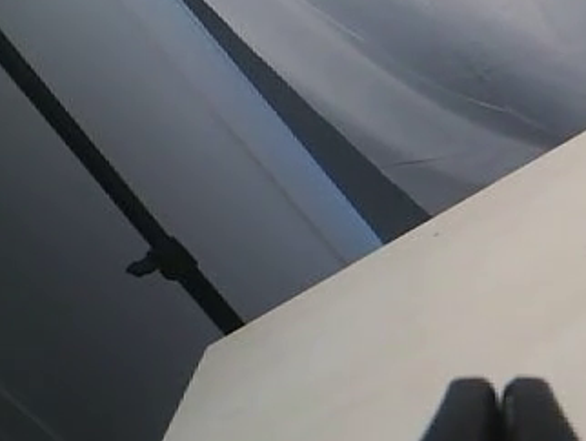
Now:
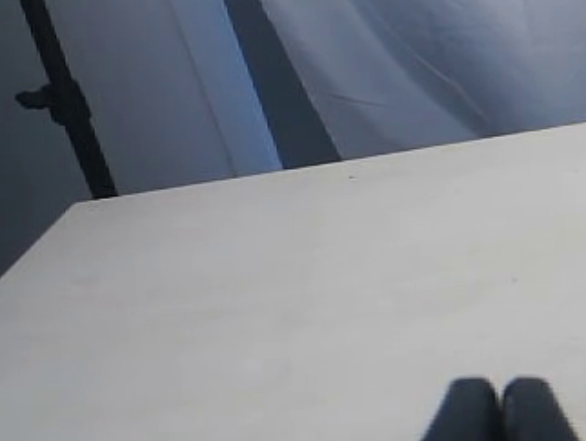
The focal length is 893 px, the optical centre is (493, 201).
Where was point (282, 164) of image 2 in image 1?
[382, 242]
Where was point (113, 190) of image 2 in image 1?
[239, 321]
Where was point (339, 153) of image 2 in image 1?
[428, 213]
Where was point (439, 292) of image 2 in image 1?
[546, 314]
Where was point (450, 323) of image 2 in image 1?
[564, 340]
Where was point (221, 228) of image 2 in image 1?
[336, 324]
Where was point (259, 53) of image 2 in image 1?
[325, 150]
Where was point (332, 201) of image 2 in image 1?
[426, 263]
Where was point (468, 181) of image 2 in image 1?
[543, 198]
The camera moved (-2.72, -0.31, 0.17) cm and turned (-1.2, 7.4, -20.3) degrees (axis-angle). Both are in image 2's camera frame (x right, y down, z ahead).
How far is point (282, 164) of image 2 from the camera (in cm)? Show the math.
Match in image 1: (382, 242)
Lens distortion: small
Corrected for the turn = (382, 242) rotated by (1.2, -7.4, 20.3) degrees = (260, 162)
Parallax in x = 260 - 282 = -22 px
Pixels from centre = 260 - 493 = -233 px
Depth = (focal length · move right - pixels from centre · move ahead) / parallax = (893 · (-2.72) - (-233) · 0.17) / (-22) = (-2428.96 - (-39.61)) / (-22) = -2389.35 / (-22) = 108.6 cm
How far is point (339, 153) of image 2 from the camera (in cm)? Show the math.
Match in image 1: (428, 213)
Lens distortion: small
Corrected for the turn = (428, 213) rotated by (1.2, -7.4, 20.3) degrees = (316, 150)
Parallax in x = 316 - 339 = -23 px
Pixels from centre = 316 - 493 = -177 px
Depth = (focal length · move right - pixels from centre · move ahead) / parallax = (893 · (-2.72) - (-177) · 0.17) / (-23) = (-2428.96 - (-30.09)) / (-23) = -2398.87 / (-23) = 104.3 cm
